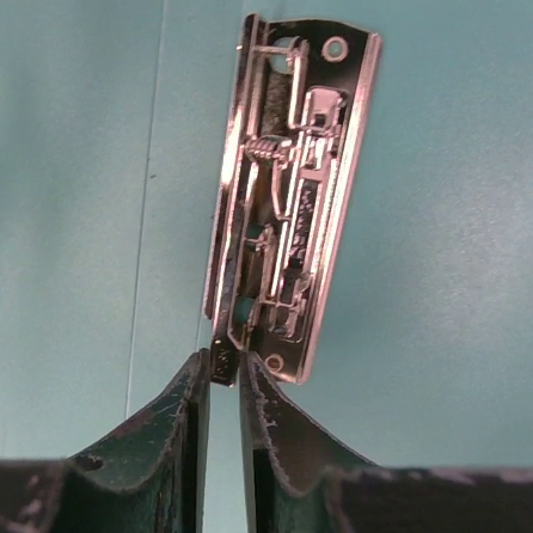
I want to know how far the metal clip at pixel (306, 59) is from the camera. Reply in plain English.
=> 13.0 centimetres from the camera.
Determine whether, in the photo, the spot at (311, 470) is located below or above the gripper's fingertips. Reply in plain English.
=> In the photo, the spot at (311, 470) is below the gripper's fingertips.
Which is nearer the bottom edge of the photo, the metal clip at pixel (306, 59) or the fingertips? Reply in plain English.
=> The fingertips are nearer the bottom of the photo than the metal clip at pixel (306, 59).
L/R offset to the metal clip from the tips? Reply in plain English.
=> It comes to 2.1 centimetres to the right.
